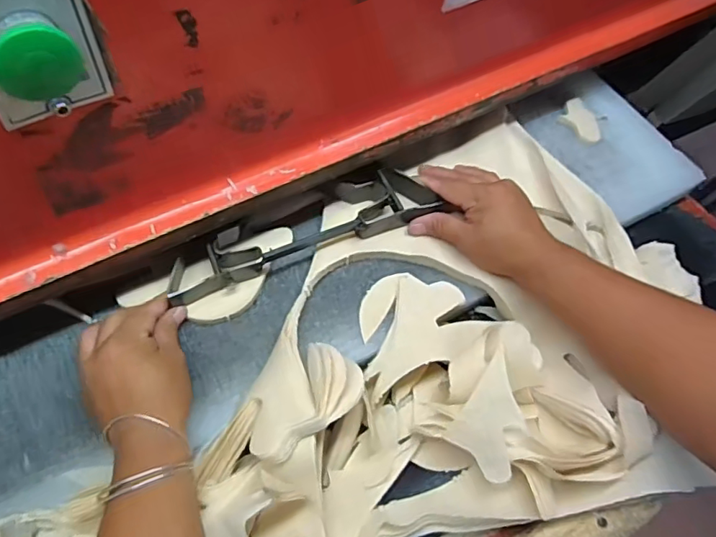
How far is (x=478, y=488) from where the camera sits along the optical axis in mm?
426

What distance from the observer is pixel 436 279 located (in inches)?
20.18

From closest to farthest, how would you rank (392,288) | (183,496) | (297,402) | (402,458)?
1. (183,496)
2. (297,402)
3. (402,458)
4. (392,288)

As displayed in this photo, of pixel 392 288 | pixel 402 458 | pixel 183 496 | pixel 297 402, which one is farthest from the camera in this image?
pixel 392 288

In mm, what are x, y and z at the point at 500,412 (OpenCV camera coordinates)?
(105, 109, 427)

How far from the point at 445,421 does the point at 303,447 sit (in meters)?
0.114

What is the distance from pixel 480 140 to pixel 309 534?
1.354 ft

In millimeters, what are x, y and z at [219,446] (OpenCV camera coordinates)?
(-106, 133, 397)

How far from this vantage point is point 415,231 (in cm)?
51.3

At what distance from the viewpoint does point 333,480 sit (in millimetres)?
440

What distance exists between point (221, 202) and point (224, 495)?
0.219 m

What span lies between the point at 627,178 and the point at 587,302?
0.781ft

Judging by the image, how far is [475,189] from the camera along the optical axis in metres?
0.479

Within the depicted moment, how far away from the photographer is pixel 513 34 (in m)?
0.737

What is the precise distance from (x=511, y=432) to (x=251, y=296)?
235mm

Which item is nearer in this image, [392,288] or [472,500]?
[472,500]

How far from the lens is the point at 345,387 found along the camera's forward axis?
0.407 m

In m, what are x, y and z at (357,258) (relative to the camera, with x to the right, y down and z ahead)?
(-0.003, -0.010, 0.505)

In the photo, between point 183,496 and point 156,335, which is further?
point 156,335

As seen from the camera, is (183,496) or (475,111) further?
(475,111)

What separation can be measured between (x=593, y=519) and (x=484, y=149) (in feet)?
1.128

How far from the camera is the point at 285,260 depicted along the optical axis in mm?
500

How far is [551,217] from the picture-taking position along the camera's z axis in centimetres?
56.6
